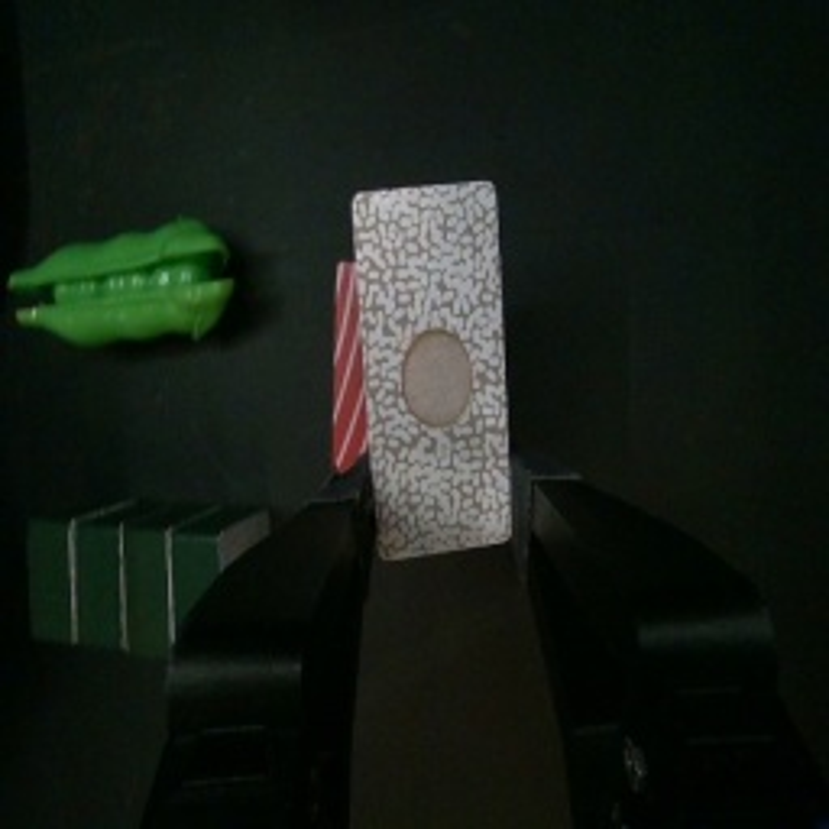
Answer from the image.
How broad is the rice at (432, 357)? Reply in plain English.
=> The rice at (432, 357) is approximately 1.3 inches in width.
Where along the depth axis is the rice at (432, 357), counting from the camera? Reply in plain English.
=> The range from the camera to the rice at (432, 357) is 4.9 inches.
